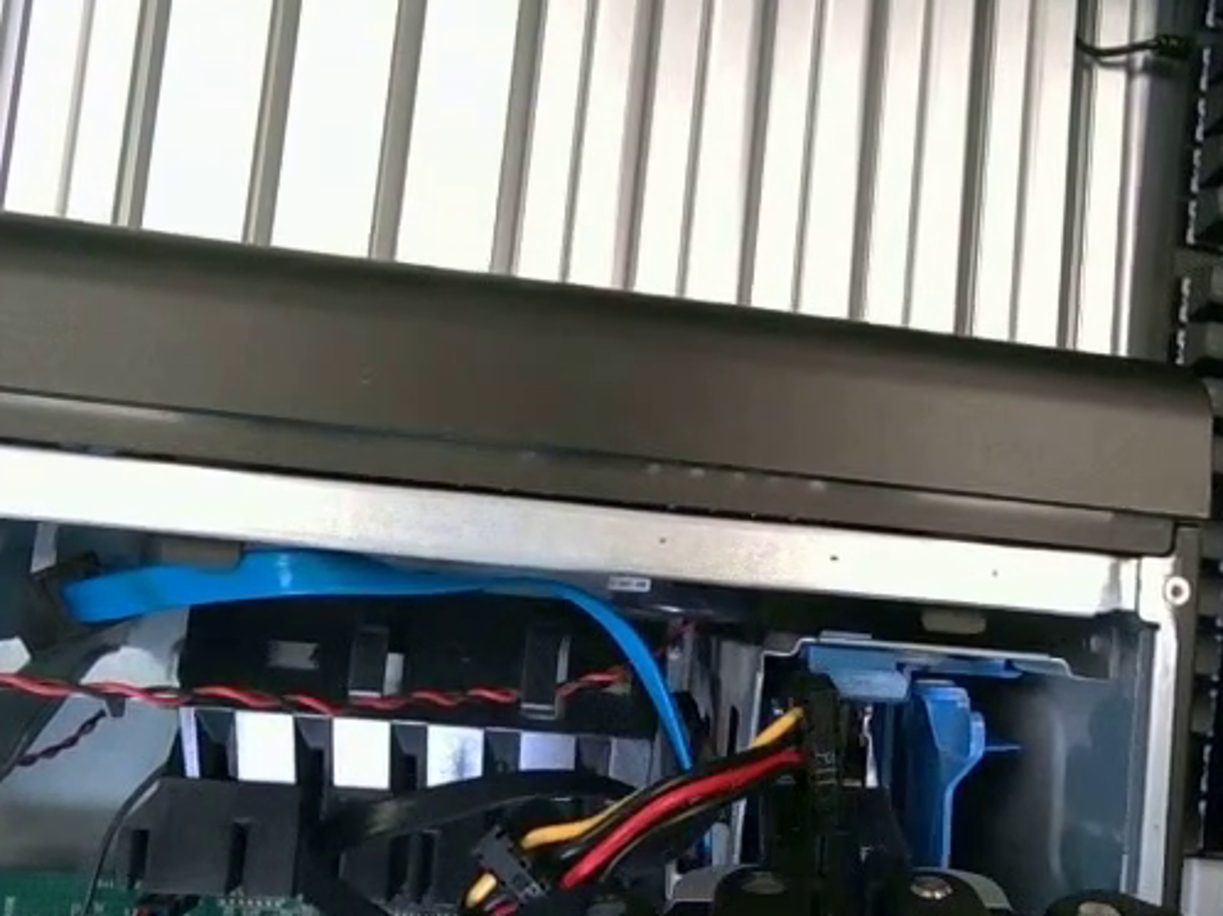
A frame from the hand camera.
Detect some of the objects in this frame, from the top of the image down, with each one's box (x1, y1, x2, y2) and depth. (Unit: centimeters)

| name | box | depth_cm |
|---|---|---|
| blue flat cable | [64, 550, 693, 771] | 15.4 |
| blue plastic bracket | [901, 680, 987, 867] | 19.4 |

